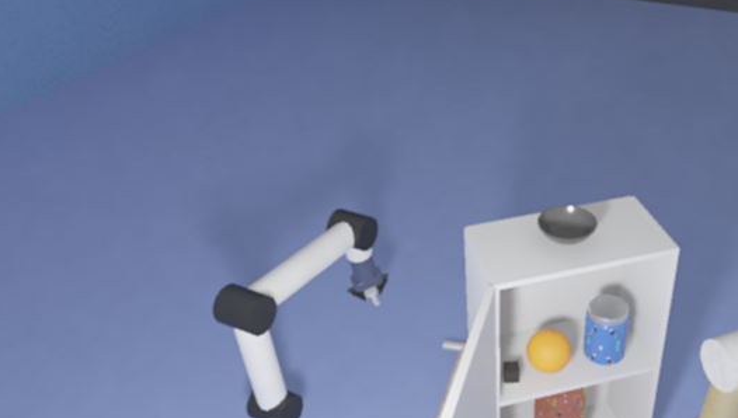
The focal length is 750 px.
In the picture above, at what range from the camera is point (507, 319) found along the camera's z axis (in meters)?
1.441

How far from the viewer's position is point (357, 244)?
1601 millimetres

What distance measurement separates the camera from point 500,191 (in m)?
2.411

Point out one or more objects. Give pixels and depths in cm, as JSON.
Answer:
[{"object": "jar", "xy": [606, 330], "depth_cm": 130.5}, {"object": "bowl", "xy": [567, 225], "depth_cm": 127.5}]

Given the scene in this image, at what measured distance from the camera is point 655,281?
4.200 ft

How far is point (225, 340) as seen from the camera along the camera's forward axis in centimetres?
196.4

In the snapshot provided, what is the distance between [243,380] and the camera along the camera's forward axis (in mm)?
1835

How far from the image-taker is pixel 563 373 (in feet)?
4.450

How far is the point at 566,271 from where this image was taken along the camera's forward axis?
1180mm
